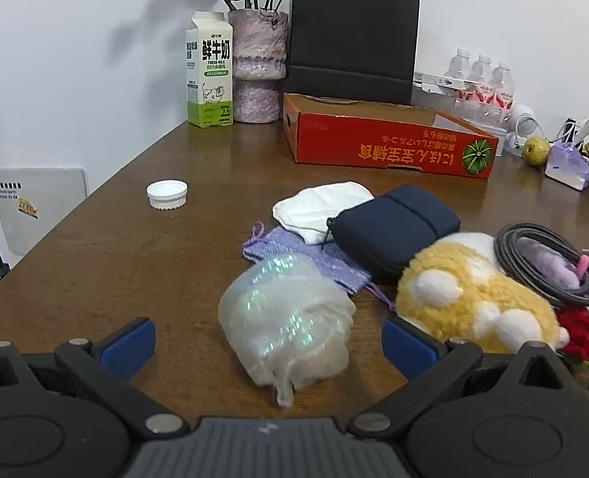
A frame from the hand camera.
Input: Am I right that the iridescent pouch near (288, 325) is closer to the camera than the white cap near (167, 195), or not?
Output: Yes
Input: If I'm looking through this camera, how far away is point (156, 288)?
Output: 23.2 centimetres
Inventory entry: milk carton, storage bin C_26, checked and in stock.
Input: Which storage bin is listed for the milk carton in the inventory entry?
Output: The milk carton is listed in storage bin C_26.
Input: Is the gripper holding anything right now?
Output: No, nothing is between its fingertips
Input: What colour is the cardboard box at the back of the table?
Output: Mostly red
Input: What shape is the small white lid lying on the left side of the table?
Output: The small white lid is round.
Input: Looking at this photo, would you say the white cloth near (321, 208) is nearer to the camera than the navy case near (397, 227)?
Output: No
Input: Tell me the distance between the camera and the yellow plush toy near (476, 296).
Output: 16.9 centimetres
